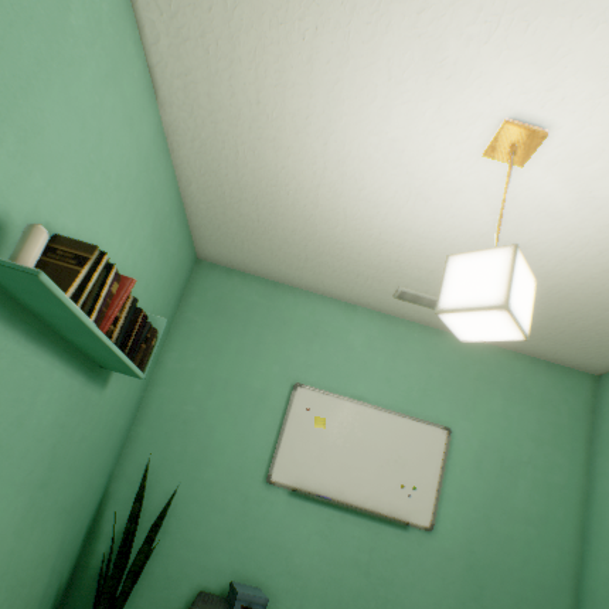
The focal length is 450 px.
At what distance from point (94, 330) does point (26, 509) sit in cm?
82

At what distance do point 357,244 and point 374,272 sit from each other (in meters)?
0.27

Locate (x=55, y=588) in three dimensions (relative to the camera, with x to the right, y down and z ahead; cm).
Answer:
(-123, 140, 202)

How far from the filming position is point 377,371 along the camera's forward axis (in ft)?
9.34

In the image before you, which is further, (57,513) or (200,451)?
(200,451)

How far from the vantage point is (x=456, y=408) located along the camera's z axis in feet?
9.19

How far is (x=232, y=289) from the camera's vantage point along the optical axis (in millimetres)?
2974

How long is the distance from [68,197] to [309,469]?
1.87 meters

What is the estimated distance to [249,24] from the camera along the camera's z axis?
1511 millimetres

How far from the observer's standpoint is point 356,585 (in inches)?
91.9

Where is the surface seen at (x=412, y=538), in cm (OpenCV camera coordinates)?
(62, 135, 246)

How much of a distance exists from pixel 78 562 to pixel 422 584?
1.89 m

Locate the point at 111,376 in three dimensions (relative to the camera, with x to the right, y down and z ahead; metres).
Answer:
(-0.92, 0.35, 2.08)

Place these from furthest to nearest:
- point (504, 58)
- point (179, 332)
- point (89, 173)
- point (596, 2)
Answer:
point (179, 332)
point (89, 173)
point (504, 58)
point (596, 2)

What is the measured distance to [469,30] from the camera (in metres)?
1.35

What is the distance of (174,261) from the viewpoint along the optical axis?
259 centimetres

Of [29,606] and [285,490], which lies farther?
[285,490]

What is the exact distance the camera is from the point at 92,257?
4.37 ft

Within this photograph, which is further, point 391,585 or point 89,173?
point 391,585

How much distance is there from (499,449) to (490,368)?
513 mm

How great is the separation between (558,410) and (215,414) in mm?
2153

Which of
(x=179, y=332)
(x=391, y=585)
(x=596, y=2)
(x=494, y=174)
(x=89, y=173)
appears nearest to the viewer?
(x=596, y=2)

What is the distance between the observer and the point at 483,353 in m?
2.97
